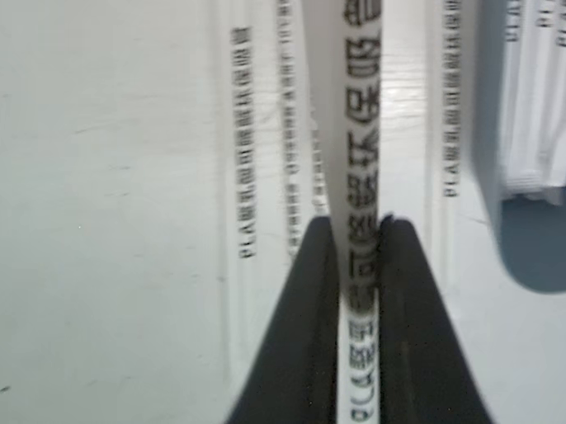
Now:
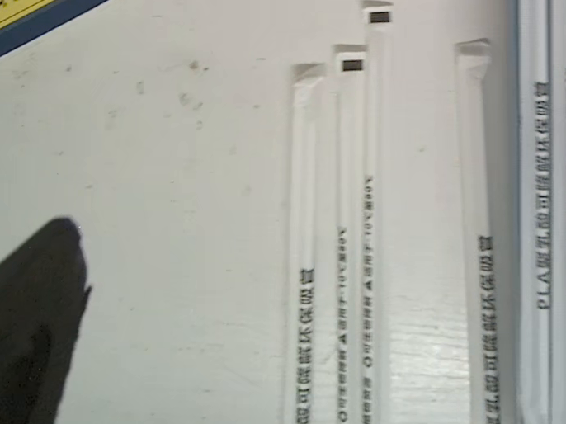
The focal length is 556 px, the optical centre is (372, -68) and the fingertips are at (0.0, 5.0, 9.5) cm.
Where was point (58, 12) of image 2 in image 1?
out of view
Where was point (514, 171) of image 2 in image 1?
out of view
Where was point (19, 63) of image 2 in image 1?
out of view
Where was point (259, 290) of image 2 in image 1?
[180, 57]
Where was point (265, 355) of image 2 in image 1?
[193, 123]
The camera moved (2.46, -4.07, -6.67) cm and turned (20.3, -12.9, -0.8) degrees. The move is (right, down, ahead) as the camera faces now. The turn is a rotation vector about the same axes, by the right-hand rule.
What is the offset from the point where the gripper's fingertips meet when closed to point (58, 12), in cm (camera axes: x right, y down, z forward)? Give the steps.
In image 1: out of view, so can't triangulate
Depth by eye ≈ 26.3 cm
Right of the camera ≈ -14.9 cm
Down from the camera ≈ 3.6 cm
From the fingertips = (right, down, depth) − fingertips = (-14.9, 3.6, 26.3) − (0.0, 5.0, 9.5) = (-14.9, -1.4, 16.8) cm
Between the fingers? no
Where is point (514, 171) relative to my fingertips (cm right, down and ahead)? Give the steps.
In image 1: out of view, so can't triangulate
Depth by eye ≈ 24.7 cm
Right of the camera ≈ 6.3 cm
Down from the camera ≈ 10.0 cm
From the fingertips = (right, down, depth) − fingertips = (6.3, 10.0, 24.7) − (0.0, 5.0, 9.5) = (6.3, 5.0, 15.2) cm
Between the fingers? no
